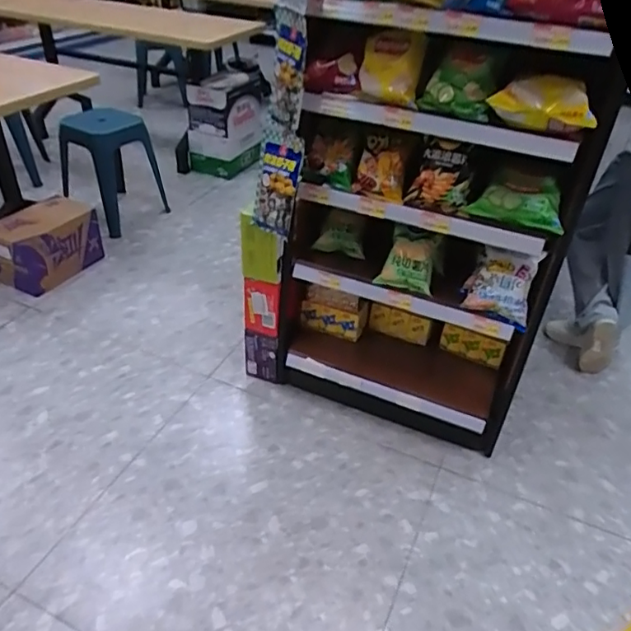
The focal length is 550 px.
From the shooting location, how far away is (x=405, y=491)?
1.529 meters

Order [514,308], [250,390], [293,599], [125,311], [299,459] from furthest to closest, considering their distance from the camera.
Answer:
[125,311], [250,390], [299,459], [514,308], [293,599]

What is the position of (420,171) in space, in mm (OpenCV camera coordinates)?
(265, -363, 1387)

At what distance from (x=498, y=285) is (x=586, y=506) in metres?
0.684

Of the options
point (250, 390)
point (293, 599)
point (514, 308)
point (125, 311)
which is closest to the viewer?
point (293, 599)

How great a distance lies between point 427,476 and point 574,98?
3.402 feet

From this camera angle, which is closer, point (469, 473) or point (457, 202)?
point (457, 202)

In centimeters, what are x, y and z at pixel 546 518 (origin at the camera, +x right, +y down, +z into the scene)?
(62.4, 54.8, 148.5)

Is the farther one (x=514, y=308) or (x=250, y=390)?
(x=250, y=390)

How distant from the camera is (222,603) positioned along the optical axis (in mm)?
1249

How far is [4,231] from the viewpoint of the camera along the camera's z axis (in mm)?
2112

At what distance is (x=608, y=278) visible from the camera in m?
1.922

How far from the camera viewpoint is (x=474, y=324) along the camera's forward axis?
150.5cm

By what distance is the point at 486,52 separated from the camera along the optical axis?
1318 millimetres

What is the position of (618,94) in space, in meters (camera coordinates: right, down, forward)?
(0.662, -0.484, 1.202)

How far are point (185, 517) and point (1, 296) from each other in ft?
4.335

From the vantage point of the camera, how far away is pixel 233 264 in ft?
7.989

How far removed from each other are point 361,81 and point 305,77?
0.139 m

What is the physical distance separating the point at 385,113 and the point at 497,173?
14.00 inches

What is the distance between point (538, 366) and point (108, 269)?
5.955ft

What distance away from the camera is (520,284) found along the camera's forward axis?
1.424 metres

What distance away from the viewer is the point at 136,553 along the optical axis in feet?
4.377
